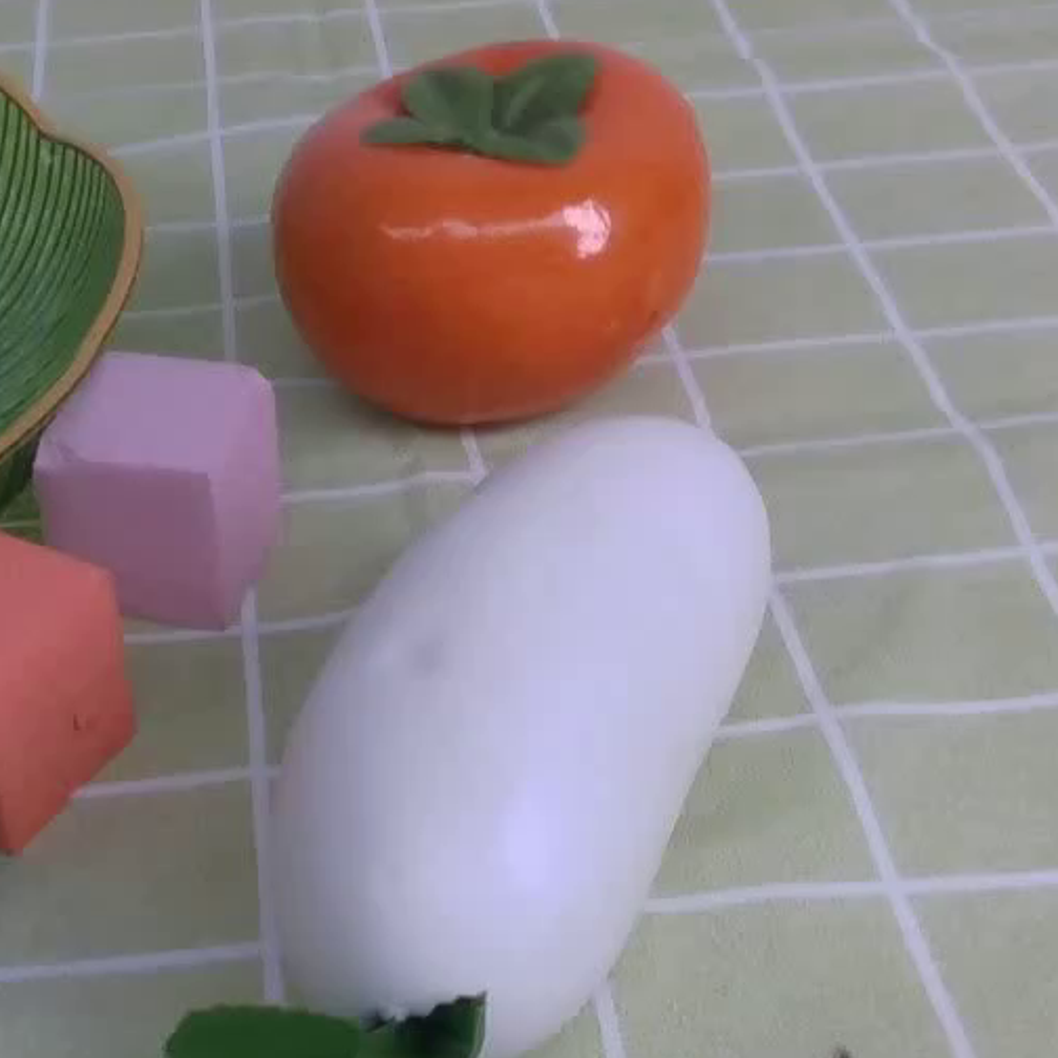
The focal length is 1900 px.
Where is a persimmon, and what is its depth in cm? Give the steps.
Pixel: (485, 223)
Edge pixels: (287, 304), (709, 164)
Apparent size = sqrt((709 - 287)^2 + (304 - 164)^2) = 445 px
Real size ≈ 8.5 cm
Depth = focal length * real size / apparent size = 1900 * 8.5 / 445 = 36.3 cm
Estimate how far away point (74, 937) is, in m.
0.293
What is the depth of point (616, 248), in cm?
35.4
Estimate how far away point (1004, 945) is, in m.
0.280
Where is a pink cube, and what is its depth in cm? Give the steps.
Pixel: (160, 443)
Edge pixels: (144, 617), (172, 357)
Apparent size = sqrt((172 - 144)^2 + (617 - 357)^2) = 262 px
Real size ≈ 4.8 cm
Depth = focal length * real size / apparent size = 1900 * 4.8 / 262 = 34.8 cm
